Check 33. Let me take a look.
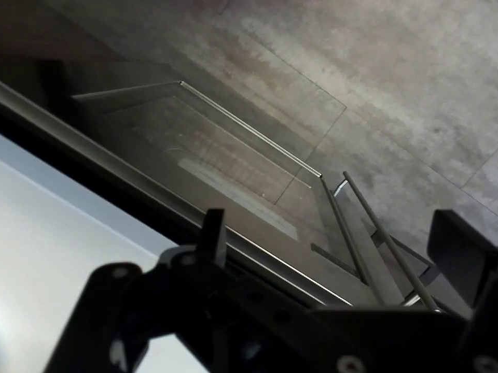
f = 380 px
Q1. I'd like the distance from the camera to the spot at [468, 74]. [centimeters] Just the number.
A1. 108.4

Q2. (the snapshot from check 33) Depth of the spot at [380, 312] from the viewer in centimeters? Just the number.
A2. 9.5

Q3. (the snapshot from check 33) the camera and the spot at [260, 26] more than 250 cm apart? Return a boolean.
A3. false

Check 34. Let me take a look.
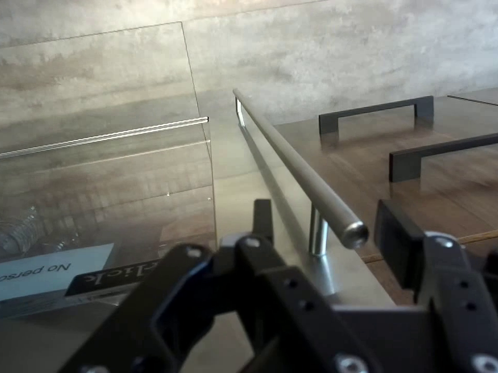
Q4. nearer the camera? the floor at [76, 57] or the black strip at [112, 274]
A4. black strip

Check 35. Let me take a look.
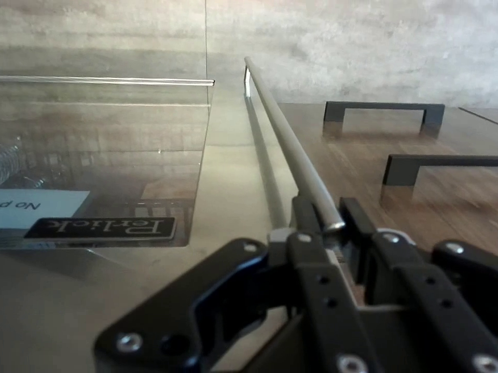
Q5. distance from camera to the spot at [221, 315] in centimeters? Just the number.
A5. 10.7

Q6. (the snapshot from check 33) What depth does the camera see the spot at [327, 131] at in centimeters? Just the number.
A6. 116.2

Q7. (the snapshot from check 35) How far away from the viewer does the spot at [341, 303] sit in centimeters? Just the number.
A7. 8.8

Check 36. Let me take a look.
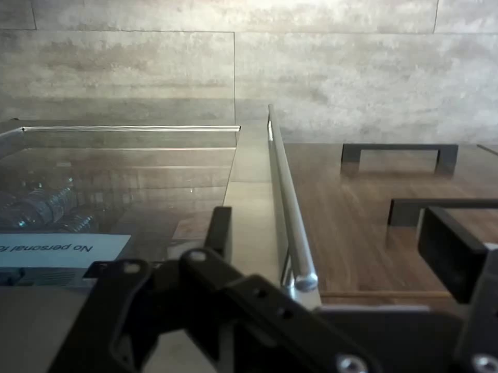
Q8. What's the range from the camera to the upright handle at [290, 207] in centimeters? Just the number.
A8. 28.4

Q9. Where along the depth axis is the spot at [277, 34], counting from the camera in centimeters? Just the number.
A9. 86.9

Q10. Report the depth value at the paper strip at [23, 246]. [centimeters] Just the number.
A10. 35.9

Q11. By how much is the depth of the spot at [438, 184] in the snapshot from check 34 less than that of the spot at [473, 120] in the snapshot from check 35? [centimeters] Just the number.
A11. 32.6

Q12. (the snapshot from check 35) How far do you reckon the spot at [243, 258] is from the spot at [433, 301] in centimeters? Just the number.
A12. 5.2

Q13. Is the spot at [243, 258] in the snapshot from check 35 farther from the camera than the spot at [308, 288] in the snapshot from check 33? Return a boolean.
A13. false

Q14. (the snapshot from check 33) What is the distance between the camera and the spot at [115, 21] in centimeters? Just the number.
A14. 111.0

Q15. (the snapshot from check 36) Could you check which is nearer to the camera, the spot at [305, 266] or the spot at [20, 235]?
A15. spot at [305, 266]

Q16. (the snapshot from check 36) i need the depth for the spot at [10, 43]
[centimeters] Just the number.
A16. 89.2

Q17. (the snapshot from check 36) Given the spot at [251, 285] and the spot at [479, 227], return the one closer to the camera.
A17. spot at [251, 285]

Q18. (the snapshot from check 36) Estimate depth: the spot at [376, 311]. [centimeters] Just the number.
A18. 9.5

